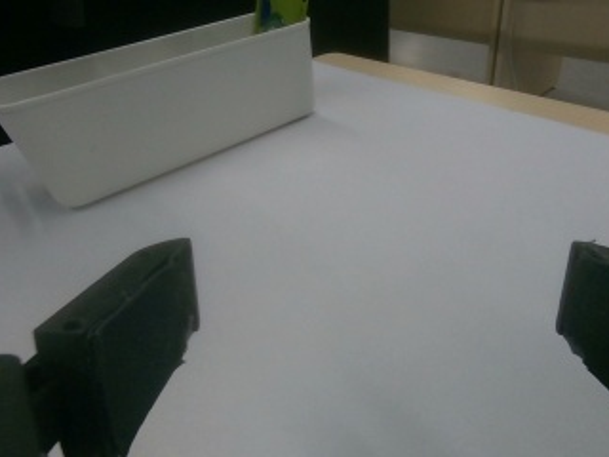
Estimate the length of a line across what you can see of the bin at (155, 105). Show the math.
Real size ~ 26.1 cm
Edge pixels: (17, 148), (311, 61)
Apparent size = sqrt((311 - 17)**2 + (148 - 61)**2) = 307 px
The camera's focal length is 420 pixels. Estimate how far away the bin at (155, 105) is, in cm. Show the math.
Depth = focal length * real size / apparent size = 420 * 26.1 / 307 = 35.7 cm
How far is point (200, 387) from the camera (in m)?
0.206
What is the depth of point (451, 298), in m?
0.234
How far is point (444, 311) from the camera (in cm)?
22.7
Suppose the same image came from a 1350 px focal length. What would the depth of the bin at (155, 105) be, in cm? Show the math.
Depth = focal length * real size / apparent size = 1350 * 26.1 / 307 = 114.8 cm
